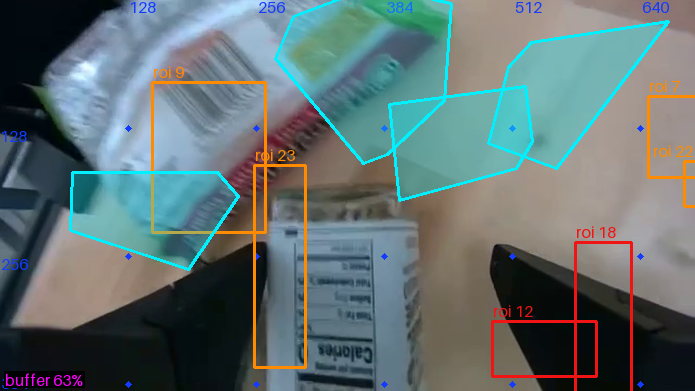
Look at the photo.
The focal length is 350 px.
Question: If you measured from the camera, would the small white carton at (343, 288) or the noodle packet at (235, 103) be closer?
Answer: small white carton

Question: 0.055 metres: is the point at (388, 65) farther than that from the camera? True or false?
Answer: true

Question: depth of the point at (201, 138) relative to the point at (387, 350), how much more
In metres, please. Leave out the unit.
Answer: 0.026

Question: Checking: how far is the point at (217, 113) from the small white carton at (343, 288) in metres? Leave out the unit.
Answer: 0.069

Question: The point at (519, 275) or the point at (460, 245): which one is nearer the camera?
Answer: point at (519, 275)

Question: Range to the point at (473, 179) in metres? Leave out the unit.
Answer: 0.128

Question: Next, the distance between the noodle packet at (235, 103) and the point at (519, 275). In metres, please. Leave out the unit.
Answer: 0.099

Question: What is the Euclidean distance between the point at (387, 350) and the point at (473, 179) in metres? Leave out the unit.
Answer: 0.069

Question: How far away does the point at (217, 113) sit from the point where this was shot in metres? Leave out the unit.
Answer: 0.115

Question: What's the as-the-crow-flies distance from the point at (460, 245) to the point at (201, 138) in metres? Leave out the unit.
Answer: 0.097

